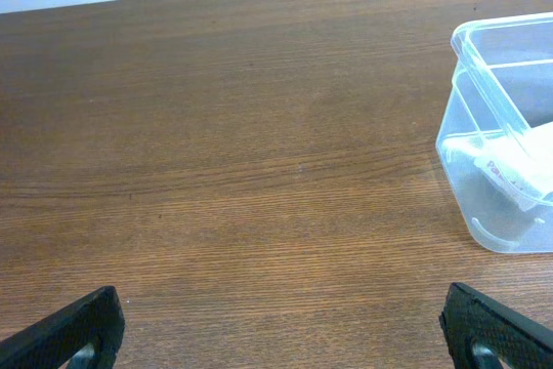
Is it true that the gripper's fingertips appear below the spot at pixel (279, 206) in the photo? yes
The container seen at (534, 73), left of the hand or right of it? right
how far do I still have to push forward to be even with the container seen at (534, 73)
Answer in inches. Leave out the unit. 7.0
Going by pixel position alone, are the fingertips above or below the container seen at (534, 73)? below
